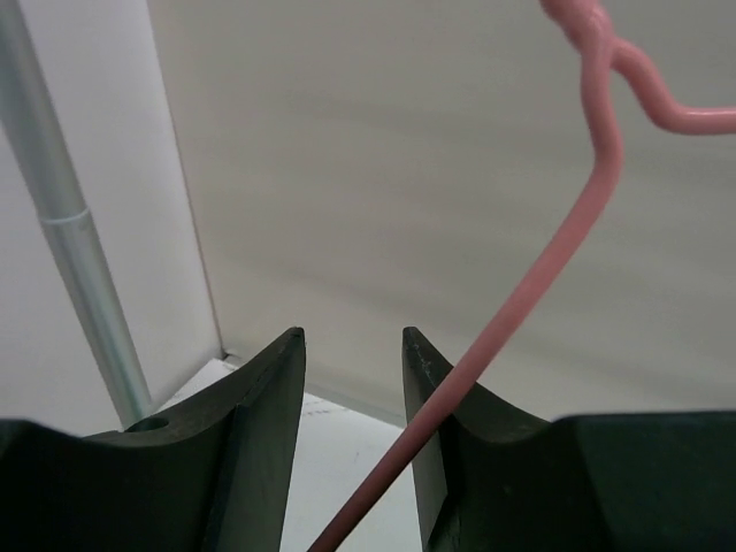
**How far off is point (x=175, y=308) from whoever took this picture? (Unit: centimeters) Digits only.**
65.4

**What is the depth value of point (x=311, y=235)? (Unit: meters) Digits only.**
0.569

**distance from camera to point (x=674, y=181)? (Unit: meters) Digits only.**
0.379

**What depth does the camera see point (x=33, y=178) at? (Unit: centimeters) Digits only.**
19.9

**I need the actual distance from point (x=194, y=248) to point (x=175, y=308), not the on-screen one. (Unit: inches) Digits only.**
3.6

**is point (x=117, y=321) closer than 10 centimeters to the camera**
No.

